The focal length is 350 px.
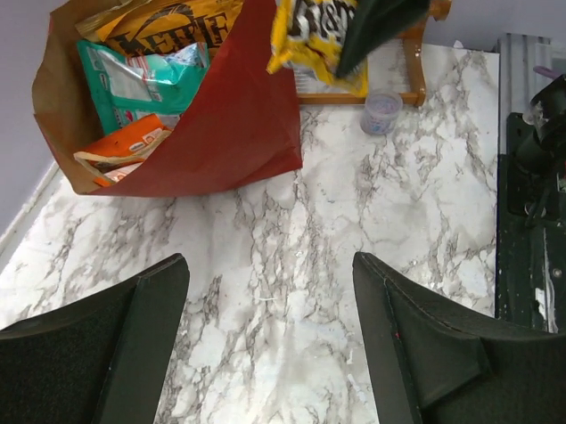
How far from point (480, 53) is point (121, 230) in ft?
2.412

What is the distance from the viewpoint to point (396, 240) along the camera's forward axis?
513 mm

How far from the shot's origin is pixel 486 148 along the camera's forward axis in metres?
0.578

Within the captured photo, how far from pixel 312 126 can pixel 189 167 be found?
294mm

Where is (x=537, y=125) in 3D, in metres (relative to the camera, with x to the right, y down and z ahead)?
(0.346, -0.118, 0.467)

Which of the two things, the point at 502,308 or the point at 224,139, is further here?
the point at 502,308

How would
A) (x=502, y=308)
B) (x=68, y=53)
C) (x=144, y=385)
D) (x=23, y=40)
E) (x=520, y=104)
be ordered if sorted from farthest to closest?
(x=520, y=104) → (x=23, y=40) → (x=502, y=308) → (x=68, y=53) → (x=144, y=385)

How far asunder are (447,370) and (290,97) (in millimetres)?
494

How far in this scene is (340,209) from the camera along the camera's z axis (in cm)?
54.1

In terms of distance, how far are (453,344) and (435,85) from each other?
686mm

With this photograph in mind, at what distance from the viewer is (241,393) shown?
1.423 ft

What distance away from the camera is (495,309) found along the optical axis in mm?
462

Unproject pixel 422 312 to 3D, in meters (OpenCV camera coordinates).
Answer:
(0.034, 0.024, 0.083)

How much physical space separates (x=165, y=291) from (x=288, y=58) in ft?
0.467

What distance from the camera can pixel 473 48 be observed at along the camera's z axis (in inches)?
28.62

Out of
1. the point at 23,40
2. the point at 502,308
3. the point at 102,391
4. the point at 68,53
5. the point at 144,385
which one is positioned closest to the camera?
the point at 102,391

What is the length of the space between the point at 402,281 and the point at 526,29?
0.805 m

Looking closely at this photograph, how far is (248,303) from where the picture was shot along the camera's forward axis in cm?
48.4

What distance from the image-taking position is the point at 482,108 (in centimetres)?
61.6

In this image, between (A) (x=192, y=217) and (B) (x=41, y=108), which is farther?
(A) (x=192, y=217)

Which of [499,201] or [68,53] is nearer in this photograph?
[68,53]

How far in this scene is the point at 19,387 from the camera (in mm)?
56

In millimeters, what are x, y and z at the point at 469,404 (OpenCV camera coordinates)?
(33, 35, 61)
